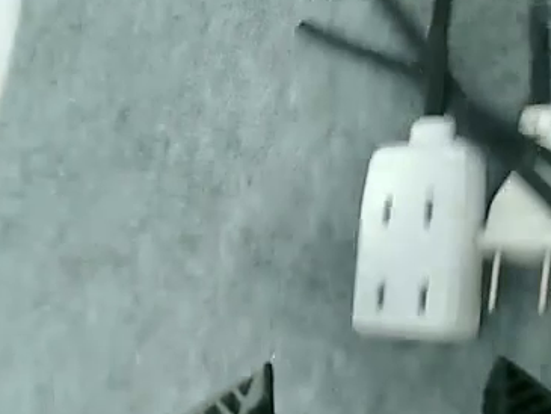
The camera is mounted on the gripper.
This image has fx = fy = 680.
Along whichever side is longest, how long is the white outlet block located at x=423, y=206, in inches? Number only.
2.5
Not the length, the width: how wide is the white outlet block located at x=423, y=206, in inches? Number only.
1.3
